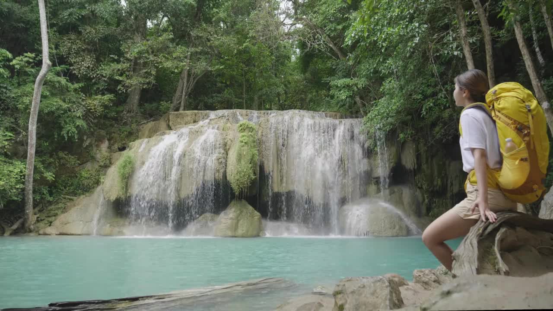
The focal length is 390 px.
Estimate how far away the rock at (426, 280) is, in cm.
387.7
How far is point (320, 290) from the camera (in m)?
4.36
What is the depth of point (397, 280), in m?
3.98
